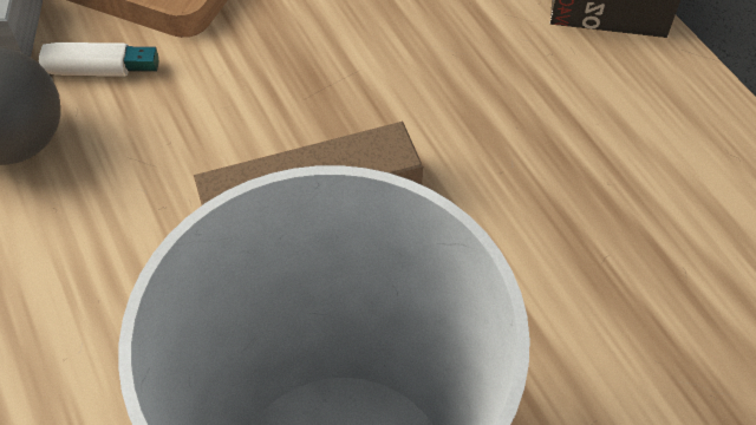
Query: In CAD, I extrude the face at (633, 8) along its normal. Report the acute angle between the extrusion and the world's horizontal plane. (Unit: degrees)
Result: 0
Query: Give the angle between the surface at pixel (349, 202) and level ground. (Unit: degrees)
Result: 87
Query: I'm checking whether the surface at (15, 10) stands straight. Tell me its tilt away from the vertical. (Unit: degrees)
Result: 1
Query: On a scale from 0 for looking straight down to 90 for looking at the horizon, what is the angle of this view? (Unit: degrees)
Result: 34
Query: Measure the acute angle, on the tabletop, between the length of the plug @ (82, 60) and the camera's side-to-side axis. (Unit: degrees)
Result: 1
